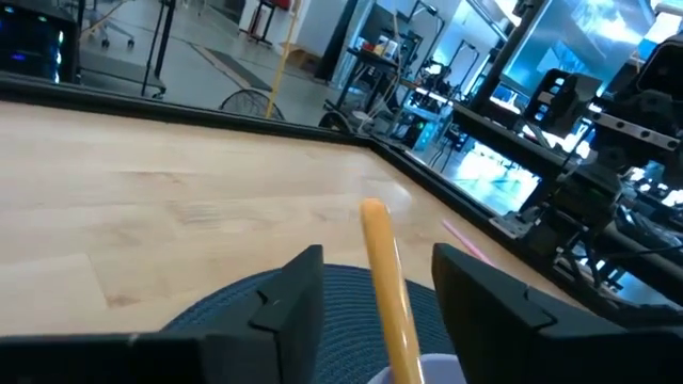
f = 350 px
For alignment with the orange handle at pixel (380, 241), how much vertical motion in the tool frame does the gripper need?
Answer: up 0.4 cm
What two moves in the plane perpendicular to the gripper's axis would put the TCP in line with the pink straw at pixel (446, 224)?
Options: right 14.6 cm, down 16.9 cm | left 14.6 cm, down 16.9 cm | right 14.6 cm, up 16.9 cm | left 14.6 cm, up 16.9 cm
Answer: right 14.6 cm, down 16.9 cm
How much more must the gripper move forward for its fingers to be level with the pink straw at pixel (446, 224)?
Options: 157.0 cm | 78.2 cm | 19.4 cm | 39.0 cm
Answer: 39.0 cm
